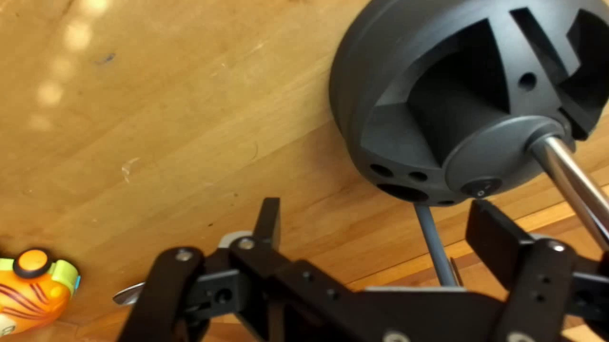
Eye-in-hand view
- Tell me how far into the scene the pen @ <435, 247> sits, measured from the camera. Measure in millimeters. Roughly is fine.
- ~249 millimetres.
- Is the lamp @ <468, 102> more than 100 millimetres from where the picture was taken?
- Yes.
- Work out whether the spot at <554, 268> or the spot at <44, 315> is the more distant one.
- The spot at <44, 315>.
